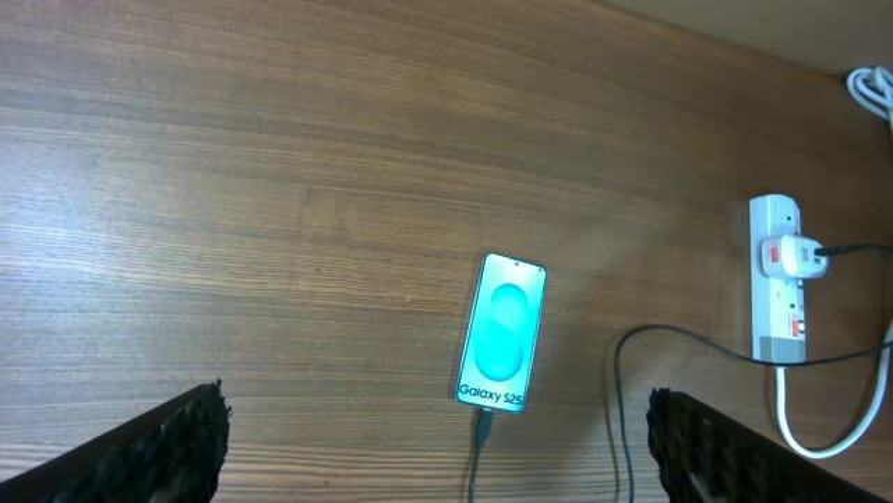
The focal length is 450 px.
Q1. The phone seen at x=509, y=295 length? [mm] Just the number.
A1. 145

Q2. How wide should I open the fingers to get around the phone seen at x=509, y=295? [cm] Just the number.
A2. 6.9

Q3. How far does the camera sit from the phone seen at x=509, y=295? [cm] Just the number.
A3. 44.8

